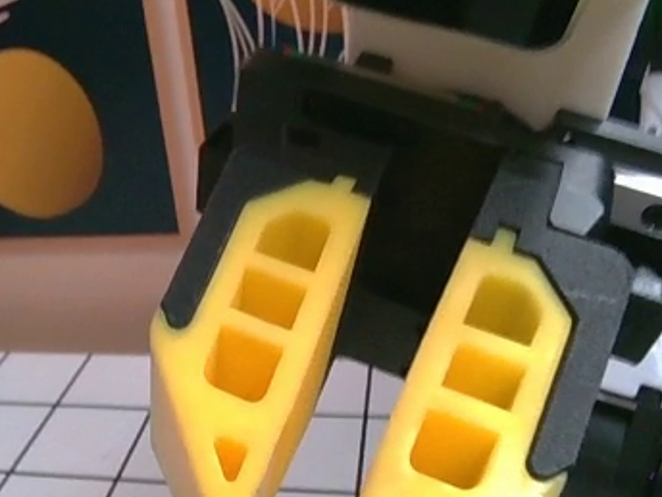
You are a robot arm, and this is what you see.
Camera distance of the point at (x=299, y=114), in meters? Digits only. 0.148
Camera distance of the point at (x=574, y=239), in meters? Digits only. 0.132
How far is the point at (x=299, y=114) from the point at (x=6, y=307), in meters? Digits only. 0.812
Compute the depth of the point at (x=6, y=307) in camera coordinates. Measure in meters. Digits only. 0.861
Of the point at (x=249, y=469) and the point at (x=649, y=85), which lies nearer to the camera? point at (x=249, y=469)
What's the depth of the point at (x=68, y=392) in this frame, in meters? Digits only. 0.731
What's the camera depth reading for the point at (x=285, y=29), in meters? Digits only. 0.710
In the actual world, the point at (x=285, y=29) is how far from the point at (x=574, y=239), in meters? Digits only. 0.617
